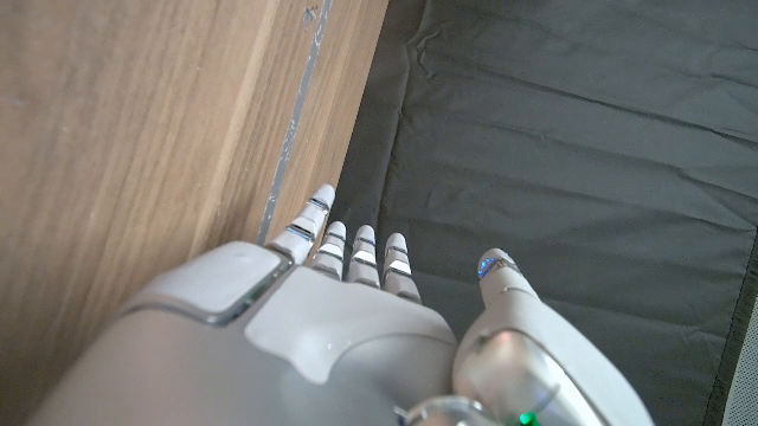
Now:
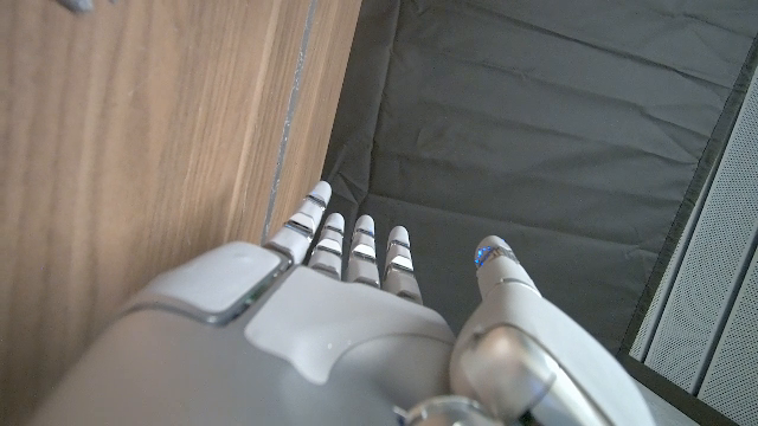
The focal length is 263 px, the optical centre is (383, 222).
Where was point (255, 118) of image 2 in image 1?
[216, 203]
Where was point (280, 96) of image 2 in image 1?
[259, 170]
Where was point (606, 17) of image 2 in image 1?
[627, 78]
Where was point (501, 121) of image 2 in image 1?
[521, 183]
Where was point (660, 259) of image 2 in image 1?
[728, 344]
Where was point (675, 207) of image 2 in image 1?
[738, 281]
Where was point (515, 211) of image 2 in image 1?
[544, 283]
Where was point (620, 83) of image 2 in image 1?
[650, 144]
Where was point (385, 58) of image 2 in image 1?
[394, 121]
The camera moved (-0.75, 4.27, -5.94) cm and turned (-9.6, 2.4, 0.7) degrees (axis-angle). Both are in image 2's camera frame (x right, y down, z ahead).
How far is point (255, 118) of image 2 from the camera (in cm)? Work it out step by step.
In image 1: (216, 203)
Lens distortion: small, but non-square pixels can throw off triangulation
Depth by eye ≈ 21.9 cm
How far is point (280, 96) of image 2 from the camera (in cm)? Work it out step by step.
In image 1: (259, 170)
Lens distortion: small, but non-square pixels can throw off triangulation
Depth by eye ≈ 25.6 cm
